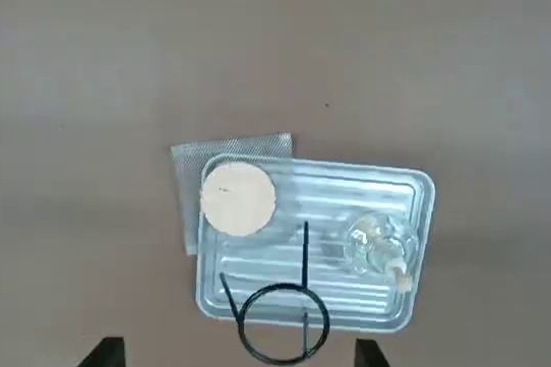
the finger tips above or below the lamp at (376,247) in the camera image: below
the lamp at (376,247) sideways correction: right by 13.4 cm
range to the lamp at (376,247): 45.7 cm
